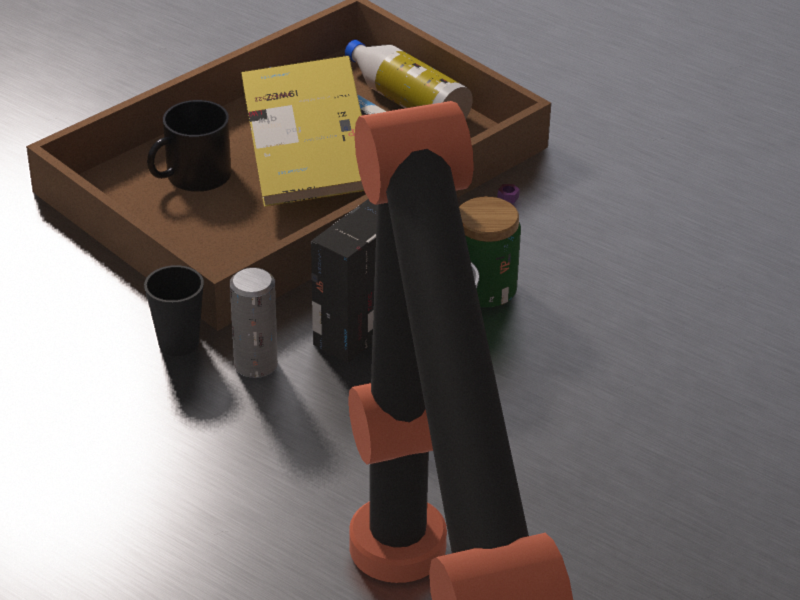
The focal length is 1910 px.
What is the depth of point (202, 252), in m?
2.496
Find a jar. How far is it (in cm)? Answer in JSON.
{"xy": [493, 247], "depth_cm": 235.2}
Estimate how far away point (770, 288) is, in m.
2.458
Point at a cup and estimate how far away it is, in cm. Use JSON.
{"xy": [175, 308], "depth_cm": 227.9}
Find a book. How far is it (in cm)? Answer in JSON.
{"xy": [304, 129], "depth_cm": 256.8}
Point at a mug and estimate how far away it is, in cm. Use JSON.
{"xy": [194, 146], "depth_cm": 255.4}
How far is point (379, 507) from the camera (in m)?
2.020
